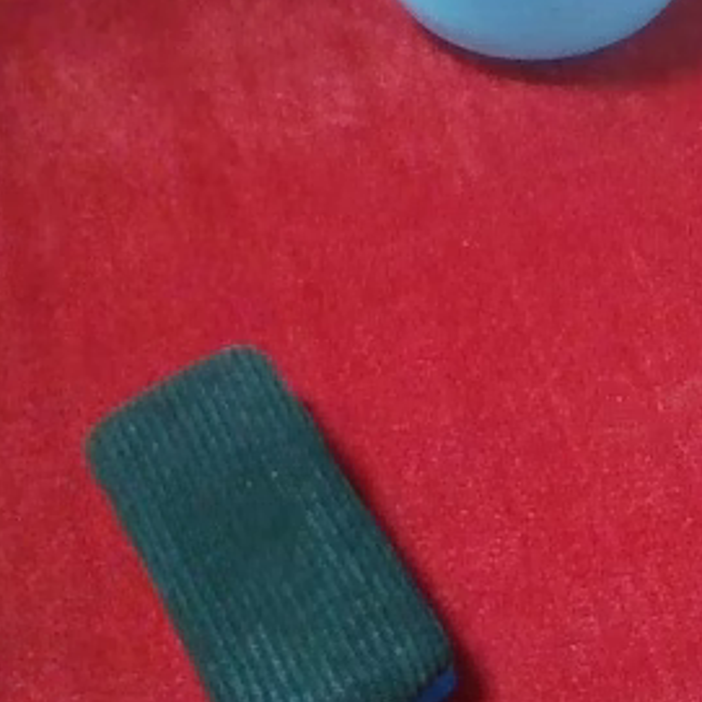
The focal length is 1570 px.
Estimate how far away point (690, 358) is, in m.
0.45
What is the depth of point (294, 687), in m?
0.36
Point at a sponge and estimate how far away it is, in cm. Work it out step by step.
Location: (270, 563)
Endpoints: (171, 618), (366, 505)
Apparent size = √((366 - 171)² + (618 - 505)²) = 225 px
Actual size ≈ 5.4 cm
Distance from the camera = focal length · actual size / apparent size = 1570 · 5.4 / 225 = 37.7 cm
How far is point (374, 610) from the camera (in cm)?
37.4
